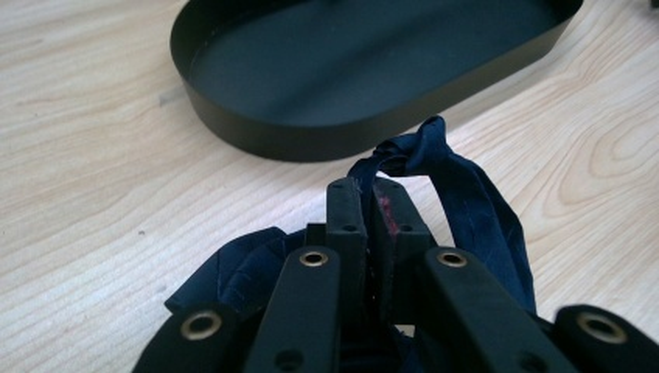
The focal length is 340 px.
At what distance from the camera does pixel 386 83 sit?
216 mm

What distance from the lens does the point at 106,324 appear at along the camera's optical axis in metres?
0.137

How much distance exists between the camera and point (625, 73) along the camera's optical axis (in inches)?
9.32

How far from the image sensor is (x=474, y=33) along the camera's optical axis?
248 mm

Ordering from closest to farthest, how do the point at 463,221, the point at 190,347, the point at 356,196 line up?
the point at 190,347 < the point at 356,196 < the point at 463,221

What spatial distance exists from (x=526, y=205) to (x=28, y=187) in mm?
254

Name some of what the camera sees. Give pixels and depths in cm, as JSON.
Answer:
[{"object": "black oval tray", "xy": [366, 70], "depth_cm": 22.2}]

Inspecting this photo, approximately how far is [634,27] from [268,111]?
0.299 m

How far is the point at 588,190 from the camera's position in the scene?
0.183 meters

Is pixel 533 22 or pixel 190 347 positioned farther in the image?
pixel 533 22

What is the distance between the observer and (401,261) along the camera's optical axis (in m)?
0.079

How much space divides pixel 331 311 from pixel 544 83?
24.3 centimetres

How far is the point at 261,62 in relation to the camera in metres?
0.221

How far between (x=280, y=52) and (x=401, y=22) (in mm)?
96

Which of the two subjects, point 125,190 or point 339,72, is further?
point 339,72

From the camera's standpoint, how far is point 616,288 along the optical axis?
0.508 ft

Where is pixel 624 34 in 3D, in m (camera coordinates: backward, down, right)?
(-0.262, -0.119, 0.229)

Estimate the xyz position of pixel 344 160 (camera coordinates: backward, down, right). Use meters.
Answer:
(-0.186, -0.014, 0.008)
